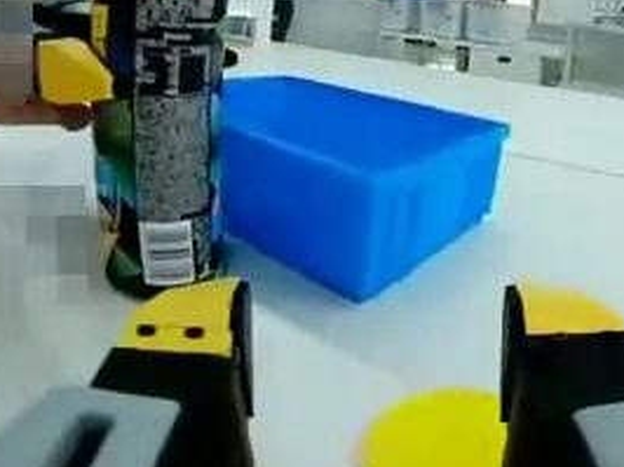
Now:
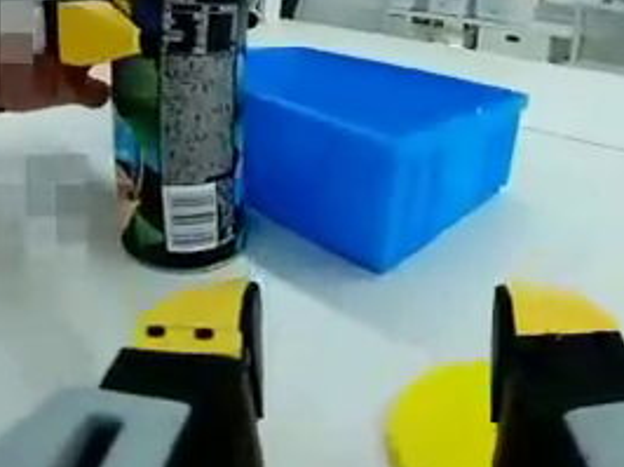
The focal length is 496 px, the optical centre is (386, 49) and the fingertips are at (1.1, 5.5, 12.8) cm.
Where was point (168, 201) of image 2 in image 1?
[144, 236]
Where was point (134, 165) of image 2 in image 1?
[112, 200]
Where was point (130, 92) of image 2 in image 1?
[106, 130]
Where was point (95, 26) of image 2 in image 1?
[71, 68]
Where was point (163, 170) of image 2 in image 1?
[138, 206]
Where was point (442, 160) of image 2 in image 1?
[423, 192]
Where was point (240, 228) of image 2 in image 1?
[218, 263]
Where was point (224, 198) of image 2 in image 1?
[200, 234]
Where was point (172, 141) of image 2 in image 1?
[147, 179]
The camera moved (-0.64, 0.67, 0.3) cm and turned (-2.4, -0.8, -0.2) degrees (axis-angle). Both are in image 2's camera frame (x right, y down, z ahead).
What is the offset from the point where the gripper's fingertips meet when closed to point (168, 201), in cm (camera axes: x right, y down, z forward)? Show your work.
Match in image 1: (144, 236)
Lens distortion: significant, but it mostly cancels in the depth
Without the rotation = (144, 236) rotated by (2.4, 0.8, 0.2) degrees = (155, 211)
Parallax in x = 155 − 168 = -13 px
Pixels from centre = 155 − 386 = -231 px
Depth = (focal length × move right − pixels from centre × move ahead) ÷ parallax = (496 × (-0.64) − (-231) × 0.3) ÷ (-13) = (-317.44 − (-69.3)) ÷ (-13) = -248.14 ÷ (-13) = 19.1 cm
Right of the camera ≈ -9.4 cm
Down from the camera ≈ 6.5 cm
Offset = (right, down, depth) − fingertips = (-9.4, 6.5, 19.1) − (1.1, 5.5, 12.8) = (-10.5, 1.0, 6.3) cm
Between the fingers? no
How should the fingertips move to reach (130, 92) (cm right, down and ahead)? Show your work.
Match in image 1: (106, 130)
Lens distortion: too large to triangulate
Estimated depth ≈ 18.9 cm
Right of the camera ≈ -10.8 cm
Down from the camera ≈ 1.8 cm
Offset = (right, down, depth) − fingertips = (-10.8, 1.8, 18.9) − (1.1, 5.5, 12.8) = (-11.9, -3.7, 6.1) cm
Between the fingers? no
